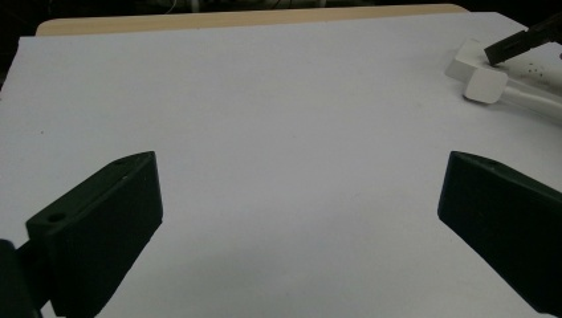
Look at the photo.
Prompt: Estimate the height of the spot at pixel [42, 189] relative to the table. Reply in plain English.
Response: It's 0.000 meters up.

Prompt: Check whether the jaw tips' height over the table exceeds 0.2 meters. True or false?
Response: False

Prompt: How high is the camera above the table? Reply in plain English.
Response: It's 0.190 meters up.

